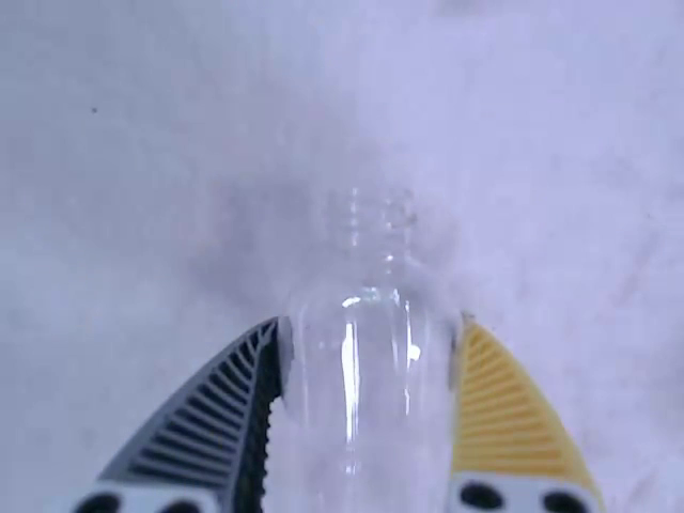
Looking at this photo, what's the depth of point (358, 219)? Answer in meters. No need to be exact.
0.14 m
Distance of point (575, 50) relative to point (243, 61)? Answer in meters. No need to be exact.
0.09 m
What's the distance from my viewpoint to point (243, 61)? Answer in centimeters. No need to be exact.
13 cm
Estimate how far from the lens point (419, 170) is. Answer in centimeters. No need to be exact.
14 cm
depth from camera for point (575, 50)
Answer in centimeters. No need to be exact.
14 cm
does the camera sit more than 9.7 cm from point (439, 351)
Yes
